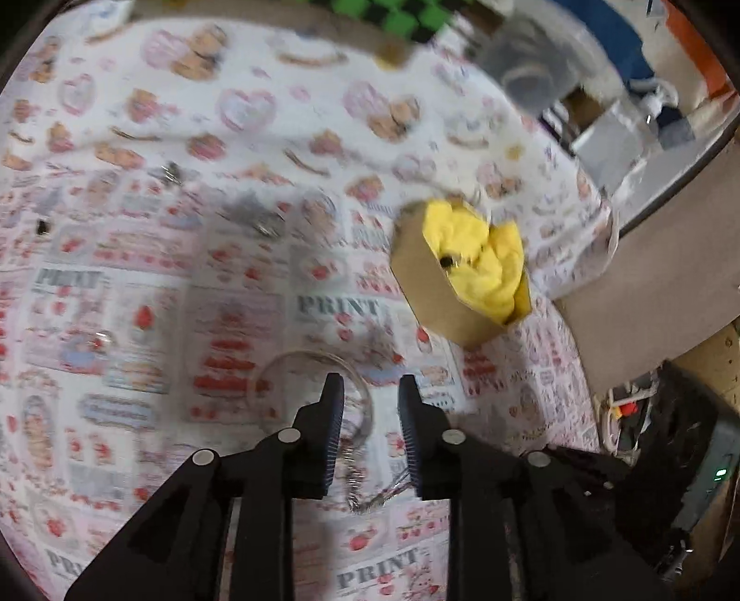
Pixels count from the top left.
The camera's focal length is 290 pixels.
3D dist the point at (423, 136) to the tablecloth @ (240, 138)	0.127 m.
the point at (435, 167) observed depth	0.208 m.
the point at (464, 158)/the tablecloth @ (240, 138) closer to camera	The tablecloth @ (240, 138).
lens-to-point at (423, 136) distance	0.179 m.
